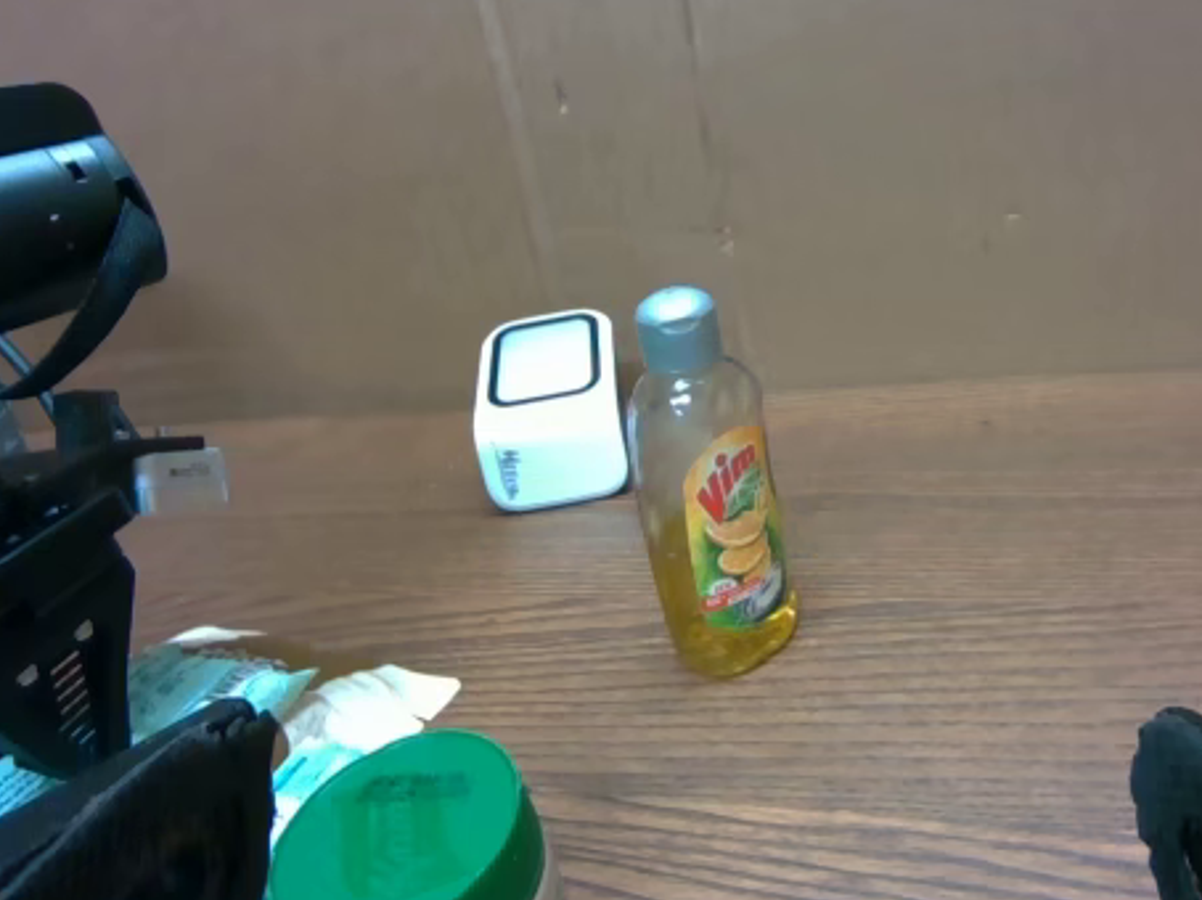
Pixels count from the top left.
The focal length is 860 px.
For this image, determine the depth of the yellow bottle. [mm]
330 mm
Measure the width of the yellow bottle from the image. [mm]
55 mm
